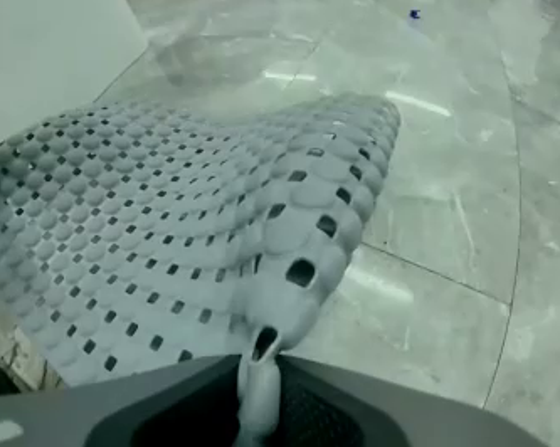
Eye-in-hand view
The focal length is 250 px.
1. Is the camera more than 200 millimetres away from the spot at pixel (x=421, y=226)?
yes
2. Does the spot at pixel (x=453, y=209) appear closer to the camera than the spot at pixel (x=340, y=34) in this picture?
yes
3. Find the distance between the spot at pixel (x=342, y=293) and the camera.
roughly 264 millimetres
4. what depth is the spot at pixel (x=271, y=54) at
roughly 467 millimetres
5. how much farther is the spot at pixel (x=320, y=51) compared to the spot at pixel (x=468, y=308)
roughly 215 millimetres
